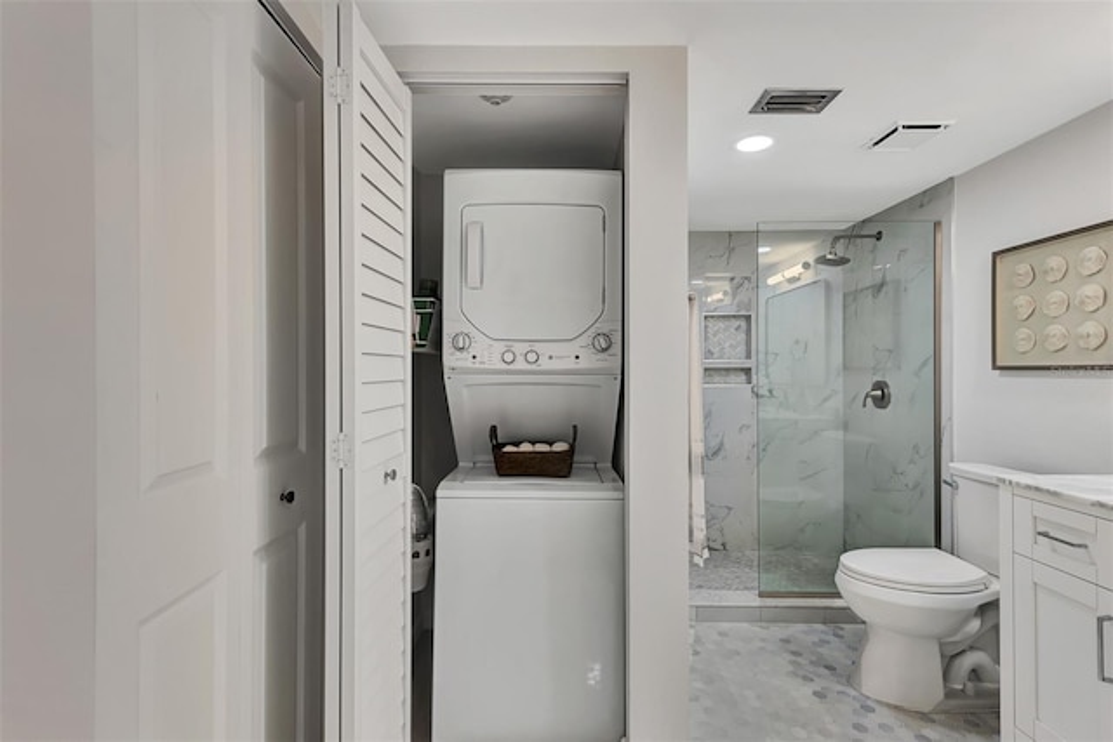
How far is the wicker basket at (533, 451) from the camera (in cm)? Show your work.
Opposite edges: (491, 450), (576, 450)
Real size ≈ 31.3 cm
Apparent size = 576 − 491 = 85 px
Focal length ≈ 630 px
Distance from the camera = focal length × real size ÷ apparent size = 630 × 31.3 ÷ 85 = 232.0 cm
